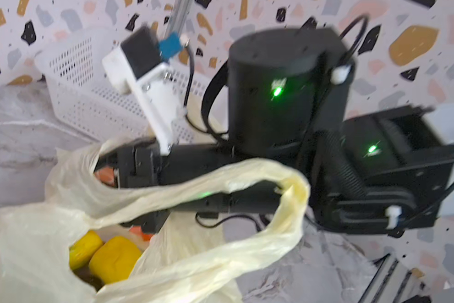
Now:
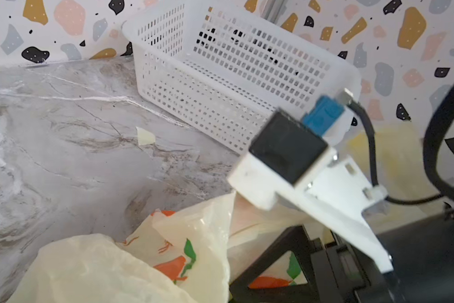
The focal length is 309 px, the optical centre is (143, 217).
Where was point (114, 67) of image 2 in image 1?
[31, 92]
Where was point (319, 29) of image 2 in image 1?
[207, 59]
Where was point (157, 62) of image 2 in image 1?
[68, 91]
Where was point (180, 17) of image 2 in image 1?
[89, 49]
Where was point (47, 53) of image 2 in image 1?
out of view
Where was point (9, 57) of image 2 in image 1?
out of view
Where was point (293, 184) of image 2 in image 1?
moved
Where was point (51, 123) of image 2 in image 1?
out of view
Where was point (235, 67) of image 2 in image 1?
hidden
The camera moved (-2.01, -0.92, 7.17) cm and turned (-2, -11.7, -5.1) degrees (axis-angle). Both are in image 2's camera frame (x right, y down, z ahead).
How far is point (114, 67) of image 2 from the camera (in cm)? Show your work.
Same point in image 1: (31, 92)
Lens distortion: small, but non-square pixels can throw off triangulation
Depth: about 58.6 cm
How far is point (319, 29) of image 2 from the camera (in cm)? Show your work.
Same point in image 1: (207, 59)
Lens distortion: small, but non-square pixels can throw off triangulation
Depth: about 68.4 cm
